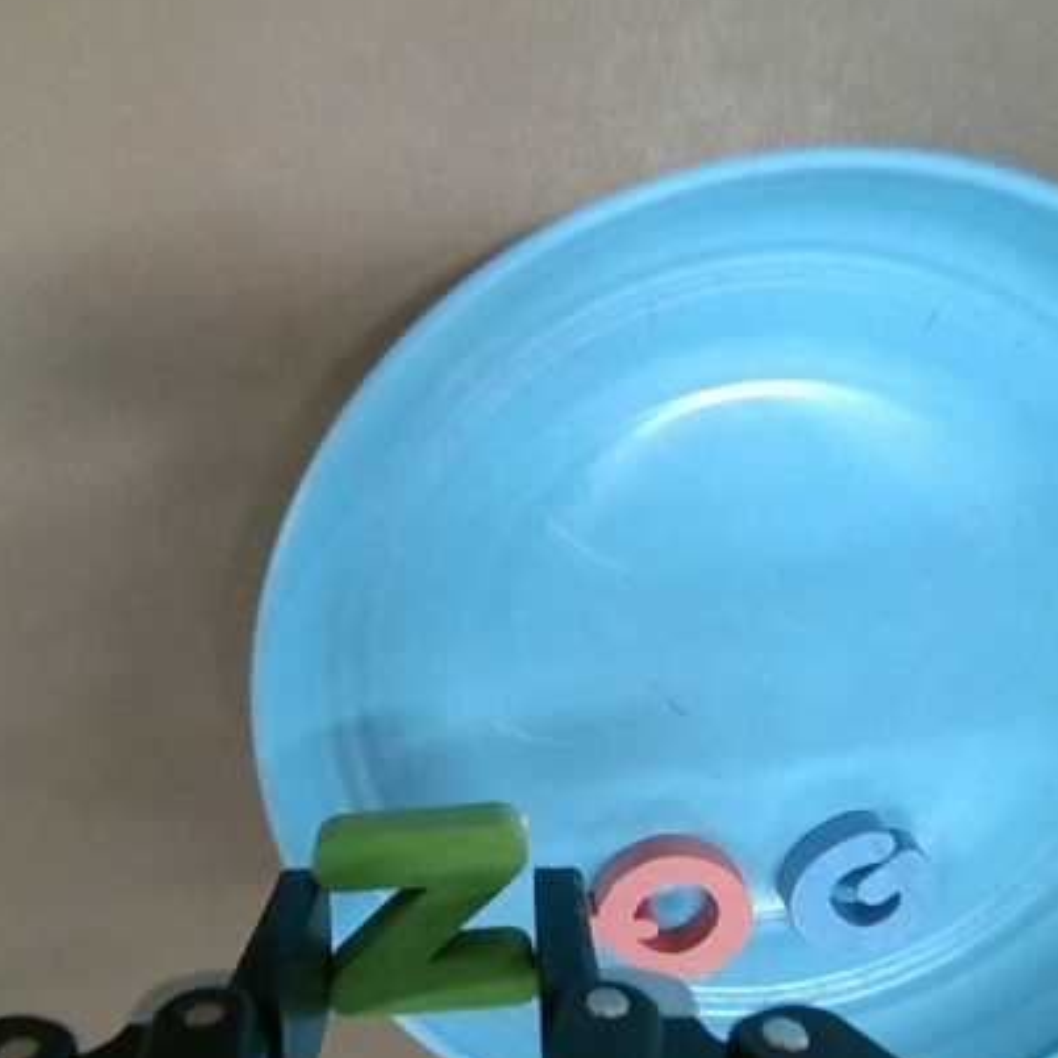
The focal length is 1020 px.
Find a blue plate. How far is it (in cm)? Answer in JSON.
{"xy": [814, 488], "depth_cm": 19.6}
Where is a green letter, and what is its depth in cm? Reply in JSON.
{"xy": [451, 856], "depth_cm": 14.5}
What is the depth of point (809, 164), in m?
0.157
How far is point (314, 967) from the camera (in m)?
0.145
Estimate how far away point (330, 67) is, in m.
0.177
